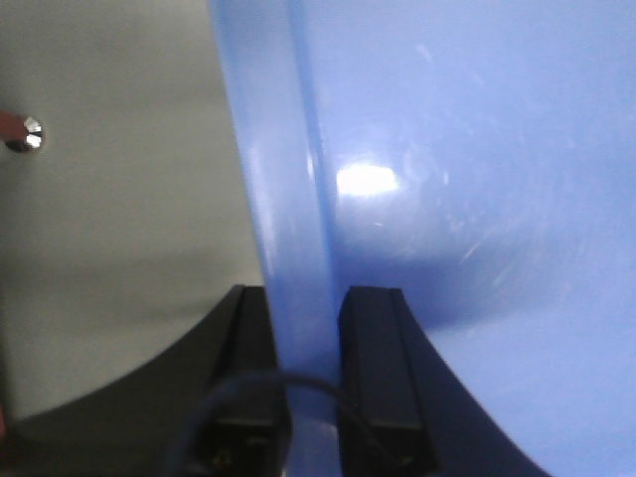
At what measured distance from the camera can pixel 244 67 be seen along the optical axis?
92 mm

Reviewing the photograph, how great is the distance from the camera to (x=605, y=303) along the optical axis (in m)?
0.146

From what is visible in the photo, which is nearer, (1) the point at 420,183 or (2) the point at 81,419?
(2) the point at 81,419

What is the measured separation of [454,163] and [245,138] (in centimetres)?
6.7

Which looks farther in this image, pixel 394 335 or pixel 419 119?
pixel 419 119

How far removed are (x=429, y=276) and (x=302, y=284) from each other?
57 mm

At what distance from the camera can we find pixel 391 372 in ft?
0.263

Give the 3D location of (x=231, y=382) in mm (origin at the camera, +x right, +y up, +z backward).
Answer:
(-12, -26, -79)

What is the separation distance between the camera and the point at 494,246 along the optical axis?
0.141 meters

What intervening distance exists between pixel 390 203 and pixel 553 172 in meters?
0.047

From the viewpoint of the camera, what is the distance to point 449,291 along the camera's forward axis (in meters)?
0.143

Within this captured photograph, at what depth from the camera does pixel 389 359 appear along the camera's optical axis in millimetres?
84

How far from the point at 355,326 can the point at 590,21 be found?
0.350ft

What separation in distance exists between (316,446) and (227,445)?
1.01 inches

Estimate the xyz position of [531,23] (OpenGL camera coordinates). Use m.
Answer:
(0.060, 0.052, -0.132)

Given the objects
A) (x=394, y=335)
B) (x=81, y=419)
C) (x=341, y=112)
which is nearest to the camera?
(x=81, y=419)

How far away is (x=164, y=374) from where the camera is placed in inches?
2.96

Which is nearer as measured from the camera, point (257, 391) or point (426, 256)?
point (257, 391)

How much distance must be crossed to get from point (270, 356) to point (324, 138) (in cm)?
6.6

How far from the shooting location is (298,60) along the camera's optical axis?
0.127 metres

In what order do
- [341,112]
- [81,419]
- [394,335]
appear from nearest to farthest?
[81,419] → [394,335] → [341,112]

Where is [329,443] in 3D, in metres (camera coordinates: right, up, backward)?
(0.004, -0.043, -0.094)

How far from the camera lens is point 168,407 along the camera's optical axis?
66 mm
